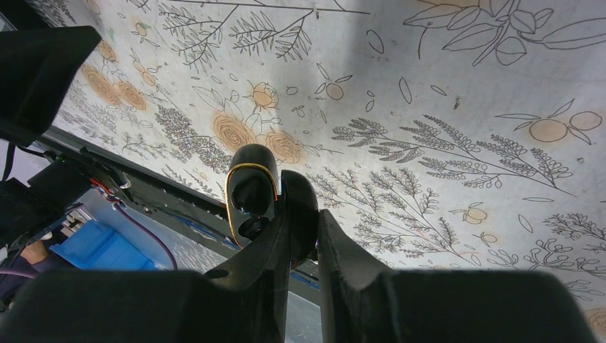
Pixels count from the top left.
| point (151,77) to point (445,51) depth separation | 10.7 cm. |
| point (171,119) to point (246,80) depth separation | 7.5 cm. |
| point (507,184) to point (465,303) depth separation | 11.1 cm. |
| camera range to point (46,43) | 17.4 cm. |
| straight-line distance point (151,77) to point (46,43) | 6.0 cm. |
